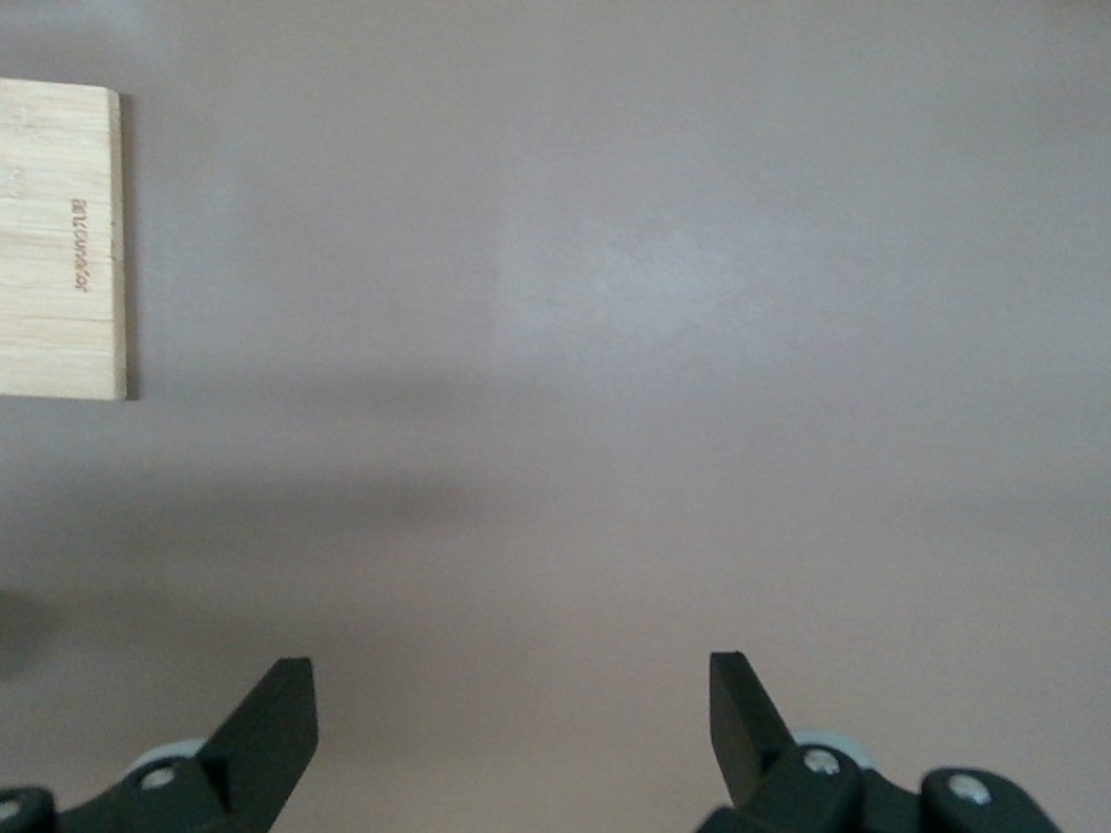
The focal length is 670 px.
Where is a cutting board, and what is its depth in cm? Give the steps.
Position in the image: (63, 346)
Edge pixels: (63, 85), (63, 396)
Apparent size = 396 - 85 = 311 px
Physical size: about 23.5 cm
Depth = focal length * physical size / apparent size = 670 * 23.5 / 311 = 50.6 cm
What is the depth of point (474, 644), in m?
0.588
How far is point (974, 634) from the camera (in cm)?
60.5
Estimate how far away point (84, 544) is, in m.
0.562
